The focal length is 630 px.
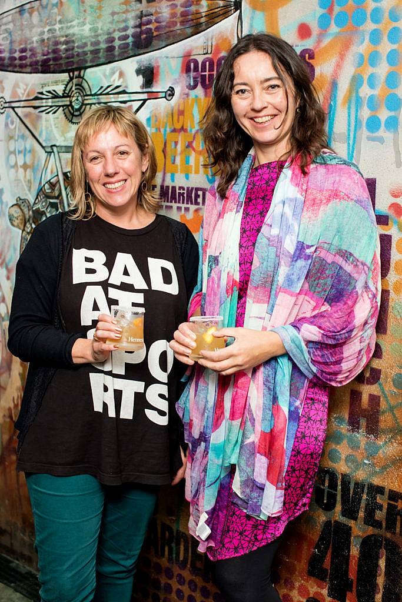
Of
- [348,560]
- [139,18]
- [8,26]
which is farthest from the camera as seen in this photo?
[8,26]

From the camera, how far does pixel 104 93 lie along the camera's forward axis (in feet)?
8.51

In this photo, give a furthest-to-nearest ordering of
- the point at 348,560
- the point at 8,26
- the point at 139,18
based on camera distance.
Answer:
the point at 8,26 > the point at 139,18 > the point at 348,560

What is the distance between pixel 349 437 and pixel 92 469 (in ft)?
2.62

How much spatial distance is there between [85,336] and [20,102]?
154 cm

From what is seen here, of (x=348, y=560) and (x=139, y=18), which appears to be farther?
(x=139, y=18)

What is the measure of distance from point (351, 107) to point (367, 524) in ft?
4.14

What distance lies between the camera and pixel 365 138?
6.00 ft

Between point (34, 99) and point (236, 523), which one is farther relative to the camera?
point (34, 99)

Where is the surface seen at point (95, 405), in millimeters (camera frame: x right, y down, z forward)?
(-317, 314, 1881)

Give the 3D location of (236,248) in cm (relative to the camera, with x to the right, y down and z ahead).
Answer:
(10, -15, 177)

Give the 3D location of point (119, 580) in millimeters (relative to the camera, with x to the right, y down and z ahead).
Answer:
(-274, 944, 2109)

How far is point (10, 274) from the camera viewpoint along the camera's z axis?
3059 mm

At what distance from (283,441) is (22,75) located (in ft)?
7.02

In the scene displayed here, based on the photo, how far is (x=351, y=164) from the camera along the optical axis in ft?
5.49

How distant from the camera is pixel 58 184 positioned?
279cm

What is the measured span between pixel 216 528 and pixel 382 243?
3.15 feet

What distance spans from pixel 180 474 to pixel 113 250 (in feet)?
2.55

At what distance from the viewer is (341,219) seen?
1.62 meters

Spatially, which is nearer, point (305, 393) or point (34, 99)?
point (305, 393)

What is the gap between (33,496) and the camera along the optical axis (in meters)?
1.91

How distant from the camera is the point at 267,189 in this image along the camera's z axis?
5.80 ft

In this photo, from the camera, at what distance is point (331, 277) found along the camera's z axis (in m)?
1.65
